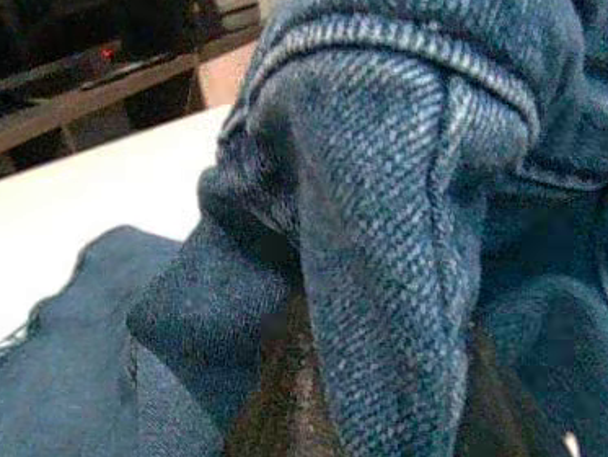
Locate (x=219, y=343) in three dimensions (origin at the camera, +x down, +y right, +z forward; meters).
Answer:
(0.018, -0.013, 0.104)

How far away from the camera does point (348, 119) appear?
6.4 centimetres

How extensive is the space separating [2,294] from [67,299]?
0.318 feet

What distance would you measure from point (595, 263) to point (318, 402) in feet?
0.24

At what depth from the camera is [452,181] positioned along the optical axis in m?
0.06

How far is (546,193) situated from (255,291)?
0.162 feet

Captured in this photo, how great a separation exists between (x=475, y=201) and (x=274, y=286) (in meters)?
0.04

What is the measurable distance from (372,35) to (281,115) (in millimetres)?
14

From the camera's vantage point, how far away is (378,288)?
60mm

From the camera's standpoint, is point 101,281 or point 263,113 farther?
point 101,281

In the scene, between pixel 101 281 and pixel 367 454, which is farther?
pixel 101 281

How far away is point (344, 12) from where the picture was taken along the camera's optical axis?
6.8 centimetres

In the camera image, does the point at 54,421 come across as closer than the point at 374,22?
No

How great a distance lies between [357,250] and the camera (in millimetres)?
61

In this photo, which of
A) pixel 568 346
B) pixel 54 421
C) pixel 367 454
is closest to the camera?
pixel 367 454

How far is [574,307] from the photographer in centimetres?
11.1

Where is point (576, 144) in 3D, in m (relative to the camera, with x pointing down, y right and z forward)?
(-0.013, 0.041, 0.100)

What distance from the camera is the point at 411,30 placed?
0.211 ft

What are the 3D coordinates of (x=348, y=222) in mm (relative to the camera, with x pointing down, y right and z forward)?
(0, 4, 62)

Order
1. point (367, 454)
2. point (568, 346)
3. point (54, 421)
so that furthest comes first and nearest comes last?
point (54, 421)
point (568, 346)
point (367, 454)

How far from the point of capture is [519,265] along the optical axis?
0.368 feet

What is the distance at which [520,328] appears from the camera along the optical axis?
109mm
